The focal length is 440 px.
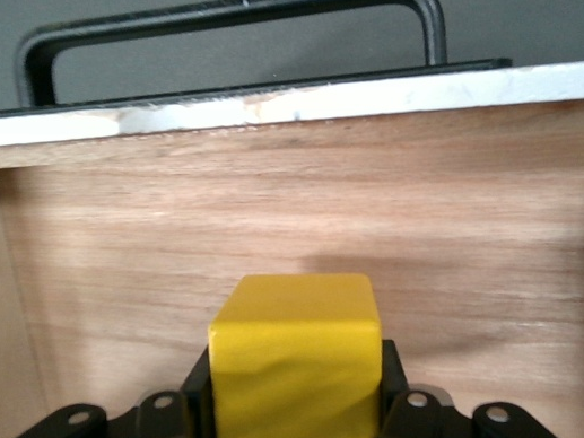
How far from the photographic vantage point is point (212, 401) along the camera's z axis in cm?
13.5

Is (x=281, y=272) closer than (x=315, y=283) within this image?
No

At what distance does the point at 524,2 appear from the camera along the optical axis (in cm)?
24.6

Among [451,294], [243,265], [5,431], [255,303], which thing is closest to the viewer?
[255,303]

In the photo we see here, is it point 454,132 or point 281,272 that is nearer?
point 454,132

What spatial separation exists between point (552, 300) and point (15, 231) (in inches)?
10.49

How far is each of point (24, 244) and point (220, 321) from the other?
0.167 metres

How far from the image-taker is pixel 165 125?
0.436 ft

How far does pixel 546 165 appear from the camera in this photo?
0.168 m

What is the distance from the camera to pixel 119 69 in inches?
12.45

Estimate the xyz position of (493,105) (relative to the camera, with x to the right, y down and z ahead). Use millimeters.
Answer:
(51, -29, 108)

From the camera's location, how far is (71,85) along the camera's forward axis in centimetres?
32.9

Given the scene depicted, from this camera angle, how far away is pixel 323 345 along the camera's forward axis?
0.122m

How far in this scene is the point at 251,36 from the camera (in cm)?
28.8

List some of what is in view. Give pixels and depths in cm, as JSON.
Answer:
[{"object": "handle", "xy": [228, 15], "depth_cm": 15.2}, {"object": "block", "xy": [295, 382], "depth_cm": 12.4}]

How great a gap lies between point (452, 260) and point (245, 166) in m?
0.101

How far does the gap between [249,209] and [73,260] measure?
0.102 meters

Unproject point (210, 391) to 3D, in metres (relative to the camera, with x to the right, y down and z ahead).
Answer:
(-0.025, 0.053, 0.135)
